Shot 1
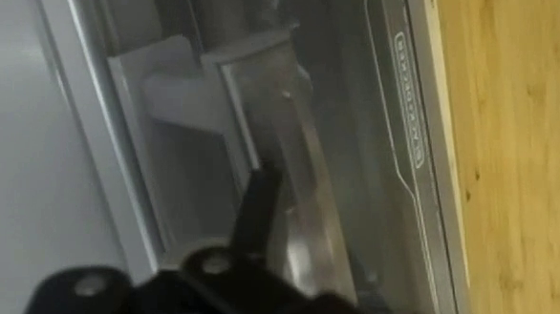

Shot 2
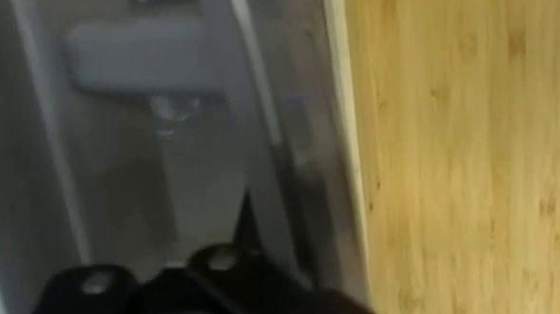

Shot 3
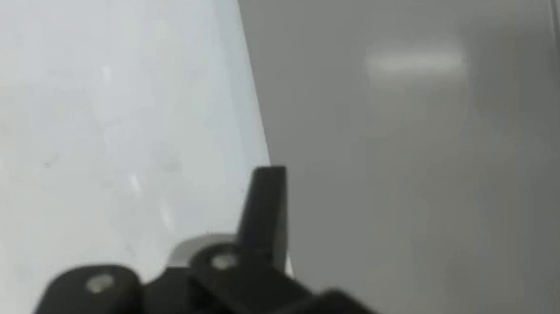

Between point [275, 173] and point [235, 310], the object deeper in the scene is point [275, 173].
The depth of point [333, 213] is 36.8 centimeters.
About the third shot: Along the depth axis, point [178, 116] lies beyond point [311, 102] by 8.2 centimeters.
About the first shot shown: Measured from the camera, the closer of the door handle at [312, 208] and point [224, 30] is the door handle at [312, 208].
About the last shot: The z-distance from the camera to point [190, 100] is 43.6 centimeters.
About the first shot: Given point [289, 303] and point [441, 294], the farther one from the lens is point [441, 294].
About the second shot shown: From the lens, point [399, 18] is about 34.9 centimeters away.
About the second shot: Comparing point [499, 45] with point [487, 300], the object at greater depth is point [487, 300].
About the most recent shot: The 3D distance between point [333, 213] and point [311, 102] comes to 6.0 centimeters.
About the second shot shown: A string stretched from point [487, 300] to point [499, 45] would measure 14.6 centimeters.
